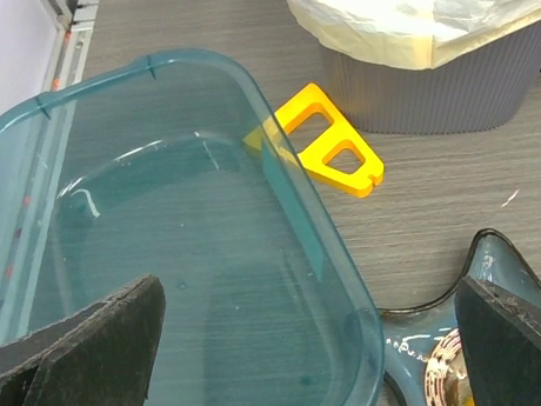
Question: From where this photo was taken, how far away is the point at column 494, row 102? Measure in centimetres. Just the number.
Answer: 44.3

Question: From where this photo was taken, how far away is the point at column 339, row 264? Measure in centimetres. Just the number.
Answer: 34.4

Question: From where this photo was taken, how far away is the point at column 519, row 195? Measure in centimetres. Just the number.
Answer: 43.5

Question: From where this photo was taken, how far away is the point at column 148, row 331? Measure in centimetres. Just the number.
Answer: 13.6

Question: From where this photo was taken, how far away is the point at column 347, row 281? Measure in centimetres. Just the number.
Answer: 33.6

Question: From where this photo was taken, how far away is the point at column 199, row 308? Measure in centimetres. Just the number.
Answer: 43.3

